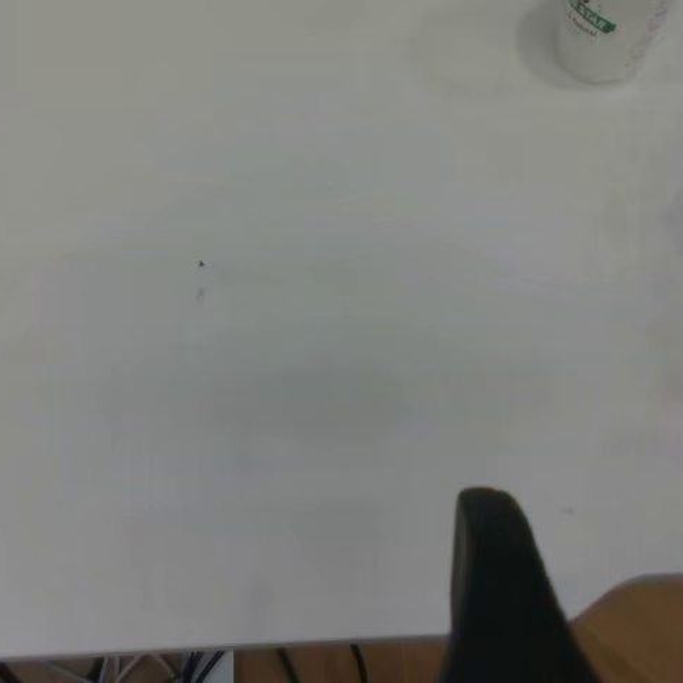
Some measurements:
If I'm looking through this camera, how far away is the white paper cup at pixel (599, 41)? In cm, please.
56.7 cm.
